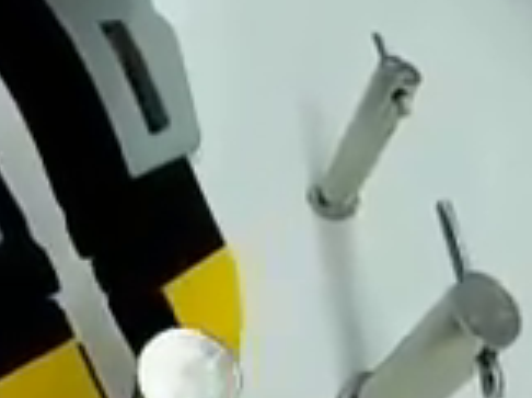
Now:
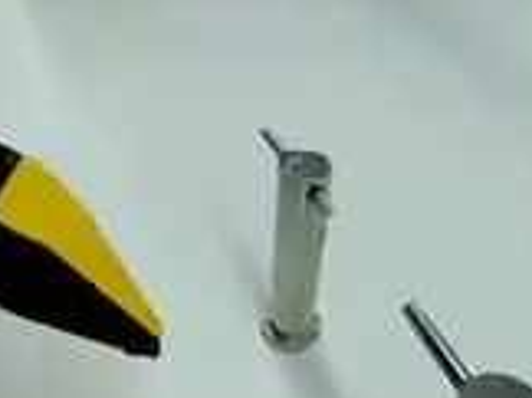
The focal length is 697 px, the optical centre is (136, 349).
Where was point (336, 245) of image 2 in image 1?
[398, 142]
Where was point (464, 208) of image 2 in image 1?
[512, 172]
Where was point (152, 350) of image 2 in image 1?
moved
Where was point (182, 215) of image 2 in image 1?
[274, 78]
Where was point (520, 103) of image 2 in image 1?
out of view
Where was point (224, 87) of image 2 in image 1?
out of view
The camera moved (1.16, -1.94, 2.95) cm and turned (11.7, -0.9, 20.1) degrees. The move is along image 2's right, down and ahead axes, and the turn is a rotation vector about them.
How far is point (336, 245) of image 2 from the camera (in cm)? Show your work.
In image 1: (398, 142)
Lens distortion: too large to triangulate
Depth by eye ≈ 23.8 cm
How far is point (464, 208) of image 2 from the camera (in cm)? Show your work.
In image 1: (512, 172)
Lens distortion: too large to triangulate
Depth by eye ≈ 24.6 cm
